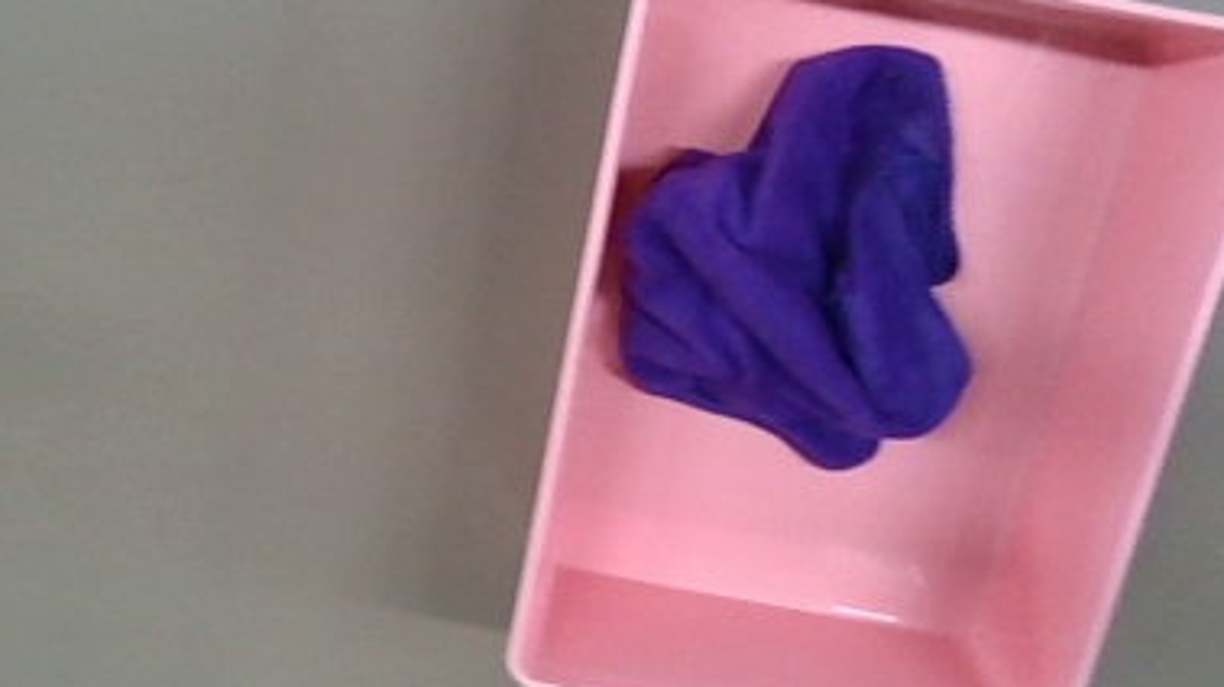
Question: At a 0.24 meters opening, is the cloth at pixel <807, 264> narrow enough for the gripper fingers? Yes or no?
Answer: Yes.

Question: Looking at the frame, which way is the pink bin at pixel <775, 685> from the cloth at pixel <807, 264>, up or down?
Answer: Down.

